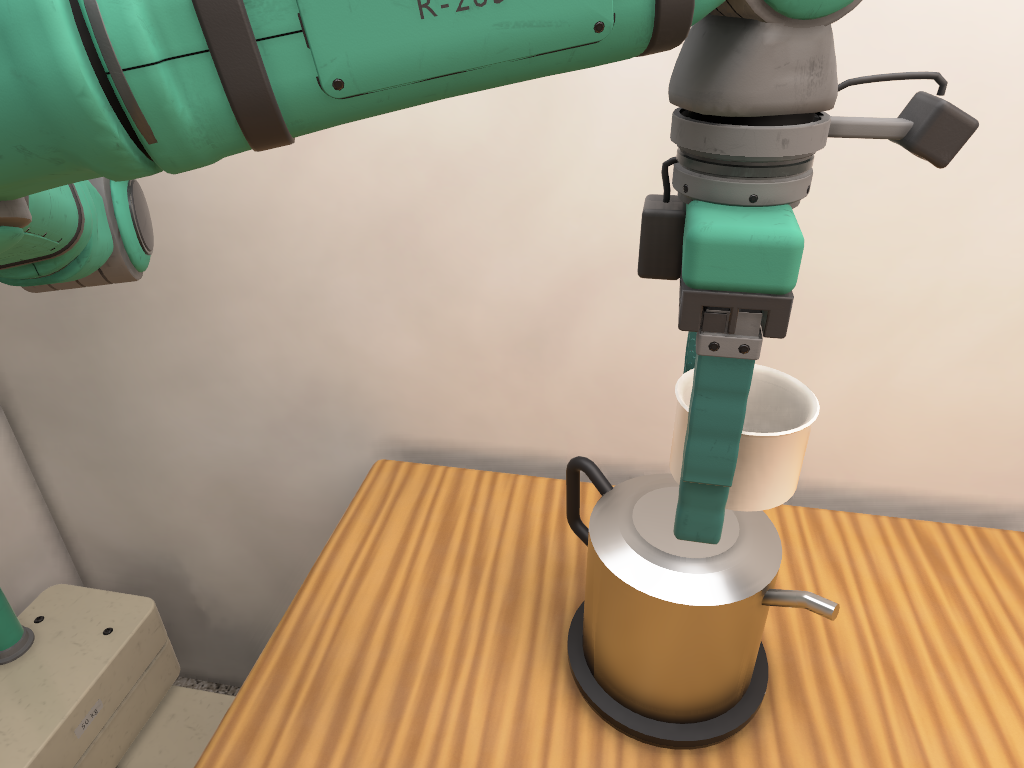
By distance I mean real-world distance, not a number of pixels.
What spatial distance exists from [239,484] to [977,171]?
4.020ft

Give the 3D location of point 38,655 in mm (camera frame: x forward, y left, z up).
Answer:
(1235, 830, -476)

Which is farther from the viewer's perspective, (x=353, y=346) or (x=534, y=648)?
(x=353, y=346)

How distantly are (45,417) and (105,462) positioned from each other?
13.2cm

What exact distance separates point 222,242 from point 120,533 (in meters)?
0.751

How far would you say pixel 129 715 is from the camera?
1.283 meters

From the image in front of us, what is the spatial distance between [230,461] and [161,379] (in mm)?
187

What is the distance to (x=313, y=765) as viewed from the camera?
71.0 cm

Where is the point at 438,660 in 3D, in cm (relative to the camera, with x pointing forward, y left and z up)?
(81.5, 8.5, -32.0)

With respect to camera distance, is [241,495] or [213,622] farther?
[213,622]

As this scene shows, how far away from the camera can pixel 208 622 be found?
5.061 ft

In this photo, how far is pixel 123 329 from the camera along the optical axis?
1166mm

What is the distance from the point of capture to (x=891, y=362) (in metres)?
0.939

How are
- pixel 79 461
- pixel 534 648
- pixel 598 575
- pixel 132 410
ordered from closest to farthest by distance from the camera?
pixel 598 575, pixel 534 648, pixel 132 410, pixel 79 461

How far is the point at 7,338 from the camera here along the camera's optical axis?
1227 millimetres

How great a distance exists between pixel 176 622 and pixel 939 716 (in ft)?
4.800

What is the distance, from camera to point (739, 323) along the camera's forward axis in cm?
31.2

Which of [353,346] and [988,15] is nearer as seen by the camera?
[988,15]

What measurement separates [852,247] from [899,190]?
0.265 feet

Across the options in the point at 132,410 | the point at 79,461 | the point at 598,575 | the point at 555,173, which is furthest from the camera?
the point at 79,461

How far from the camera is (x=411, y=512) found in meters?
1.034

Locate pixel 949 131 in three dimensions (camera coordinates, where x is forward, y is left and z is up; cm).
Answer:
(31.2, -19.4, 11.2)

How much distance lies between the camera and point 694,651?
66.4 centimetres
